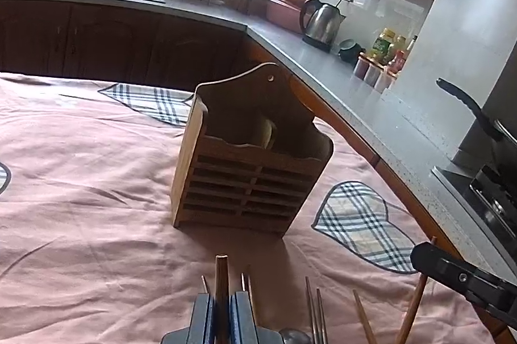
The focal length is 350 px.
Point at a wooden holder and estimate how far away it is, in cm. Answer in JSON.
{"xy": [249, 169], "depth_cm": 35.3}
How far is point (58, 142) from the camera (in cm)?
43.3
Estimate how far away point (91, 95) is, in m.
0.562
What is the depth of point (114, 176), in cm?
41.4
